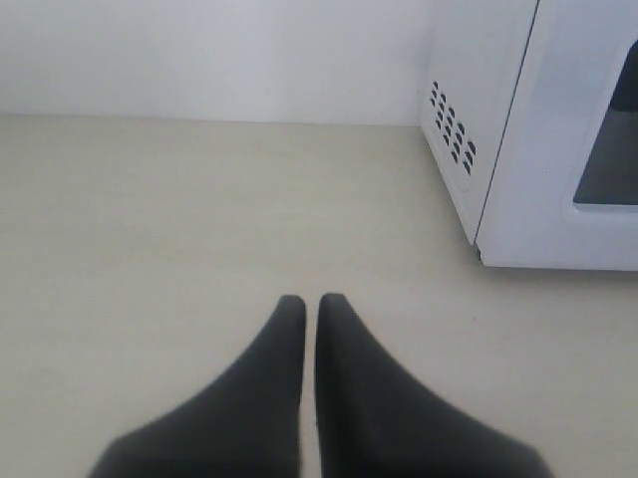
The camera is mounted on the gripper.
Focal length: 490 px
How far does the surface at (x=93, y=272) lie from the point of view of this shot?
About 40.3 cm.

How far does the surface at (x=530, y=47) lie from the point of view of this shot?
About 31.9 cm.

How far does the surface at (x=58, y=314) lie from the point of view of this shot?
About 36.2 cm.

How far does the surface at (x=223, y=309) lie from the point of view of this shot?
About 36.6 cm.

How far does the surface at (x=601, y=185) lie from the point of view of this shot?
About 34.9 cm.

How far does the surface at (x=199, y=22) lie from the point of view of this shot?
About 58.6 cm.

